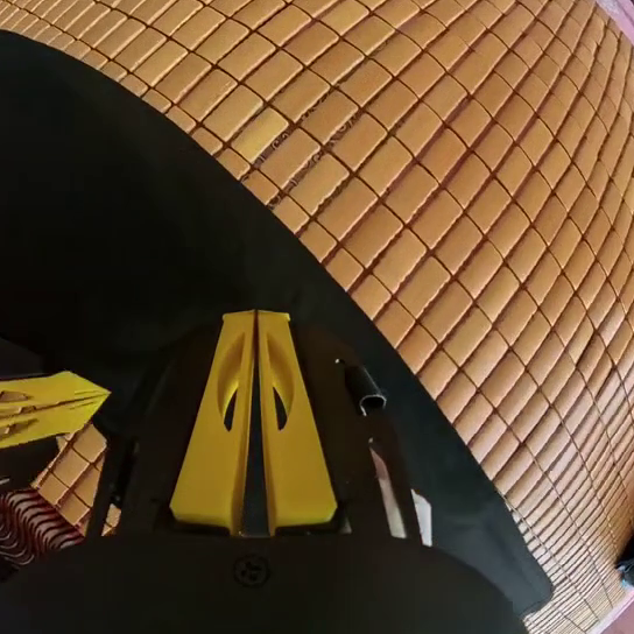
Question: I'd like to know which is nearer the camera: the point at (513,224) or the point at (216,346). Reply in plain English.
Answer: The point at (216,346) is closer.

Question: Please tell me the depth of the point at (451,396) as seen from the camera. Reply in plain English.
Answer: The camera is 19.4cm from the point at (451,396).

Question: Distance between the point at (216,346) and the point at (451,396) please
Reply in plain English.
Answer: My estimate is 15.7cm.

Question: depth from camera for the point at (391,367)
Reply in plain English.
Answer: It's 18.2cm away.

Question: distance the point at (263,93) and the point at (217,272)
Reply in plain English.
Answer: Somewhere around 10.6cm.

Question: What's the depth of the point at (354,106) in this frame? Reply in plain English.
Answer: Roughly 16.4cm from the viewpoint.

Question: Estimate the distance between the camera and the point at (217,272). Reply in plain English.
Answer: 16.1cm.

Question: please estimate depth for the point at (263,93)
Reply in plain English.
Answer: The point at (263,93) sits about 15.7cm away.

